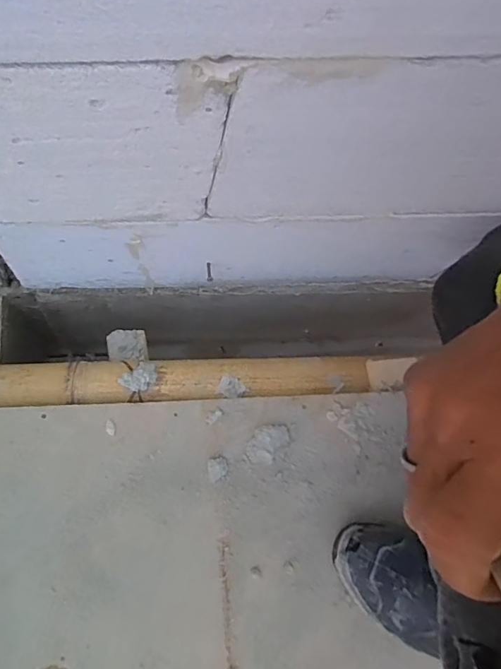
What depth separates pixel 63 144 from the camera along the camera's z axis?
337mm

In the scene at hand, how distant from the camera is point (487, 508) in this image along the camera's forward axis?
0.559ft

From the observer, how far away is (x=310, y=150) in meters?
0.40

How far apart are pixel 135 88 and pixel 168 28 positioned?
49mm

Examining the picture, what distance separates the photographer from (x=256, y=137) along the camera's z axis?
374mm

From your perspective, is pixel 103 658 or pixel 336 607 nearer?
pixel 103 658

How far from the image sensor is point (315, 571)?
0.55m

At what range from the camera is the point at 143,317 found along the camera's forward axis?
80.5 cm

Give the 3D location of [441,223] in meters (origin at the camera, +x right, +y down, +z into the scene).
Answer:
(0.199, -0.127, 0.579)

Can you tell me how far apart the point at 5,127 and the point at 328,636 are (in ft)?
1.94

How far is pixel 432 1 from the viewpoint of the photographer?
0.29 metres

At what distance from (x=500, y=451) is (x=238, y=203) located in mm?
359

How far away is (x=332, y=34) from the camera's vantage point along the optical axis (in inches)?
11.62

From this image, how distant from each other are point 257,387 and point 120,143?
0.34 metres

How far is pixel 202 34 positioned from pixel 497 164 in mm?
326

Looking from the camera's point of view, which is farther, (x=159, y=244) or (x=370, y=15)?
(x=159, y=244)

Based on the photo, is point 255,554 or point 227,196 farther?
point 255,554

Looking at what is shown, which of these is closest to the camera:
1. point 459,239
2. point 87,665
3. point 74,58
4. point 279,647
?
point 74,58

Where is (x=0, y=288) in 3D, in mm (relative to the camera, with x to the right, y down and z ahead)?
(-380, -70, 616)

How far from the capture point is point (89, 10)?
241 mm

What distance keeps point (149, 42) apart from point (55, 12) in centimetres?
5.8

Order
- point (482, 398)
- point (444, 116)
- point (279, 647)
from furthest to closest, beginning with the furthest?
point (279, 647) > point (444, 116) > point (482, 398)

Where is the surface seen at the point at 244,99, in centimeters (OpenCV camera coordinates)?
(-1.1, -16.9, 33.2)
